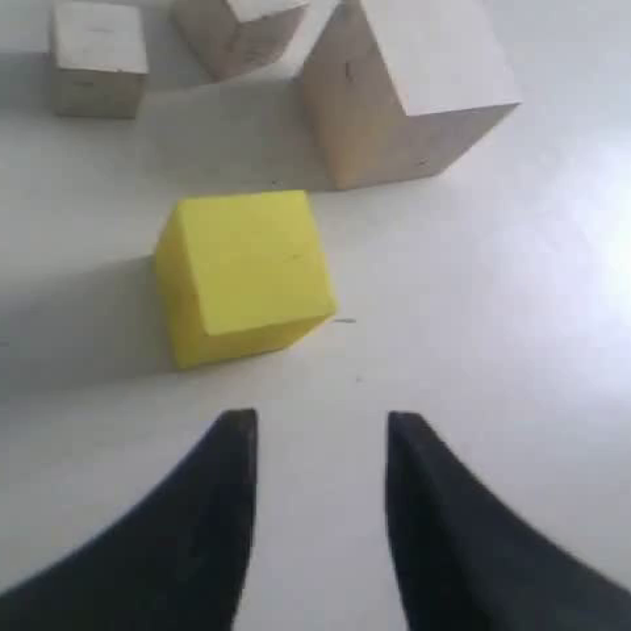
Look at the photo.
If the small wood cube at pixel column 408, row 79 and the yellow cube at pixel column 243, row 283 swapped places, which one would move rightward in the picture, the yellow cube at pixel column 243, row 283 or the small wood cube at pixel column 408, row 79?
The yellow cube.
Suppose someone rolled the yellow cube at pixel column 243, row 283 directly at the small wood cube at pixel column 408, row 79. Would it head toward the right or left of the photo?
Right.
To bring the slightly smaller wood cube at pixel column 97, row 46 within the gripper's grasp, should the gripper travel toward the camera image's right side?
No.
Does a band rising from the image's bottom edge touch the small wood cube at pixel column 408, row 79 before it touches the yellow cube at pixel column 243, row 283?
No.
